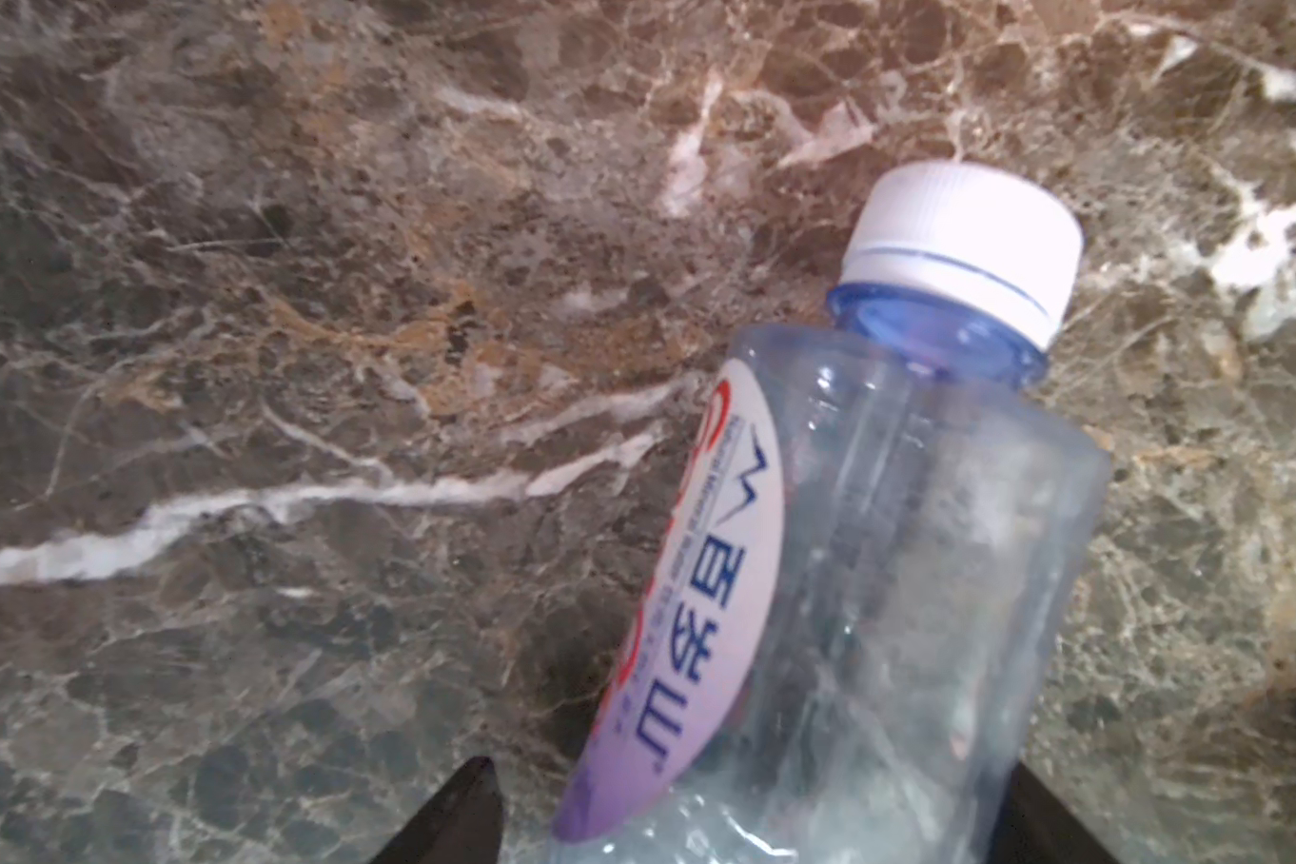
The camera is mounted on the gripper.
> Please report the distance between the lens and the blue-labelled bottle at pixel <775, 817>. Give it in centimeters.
7.5cm
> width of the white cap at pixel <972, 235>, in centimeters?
1.8cm
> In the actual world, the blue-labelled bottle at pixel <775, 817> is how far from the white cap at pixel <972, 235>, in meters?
0.071m
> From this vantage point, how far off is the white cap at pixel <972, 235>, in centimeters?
8.3cm
